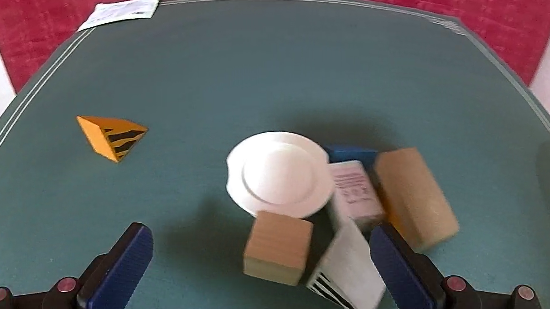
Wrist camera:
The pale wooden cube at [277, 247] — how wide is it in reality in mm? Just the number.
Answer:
30
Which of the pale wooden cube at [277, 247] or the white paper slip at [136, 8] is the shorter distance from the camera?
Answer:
pale wooden cube
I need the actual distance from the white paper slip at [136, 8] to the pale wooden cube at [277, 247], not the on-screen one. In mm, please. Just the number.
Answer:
479
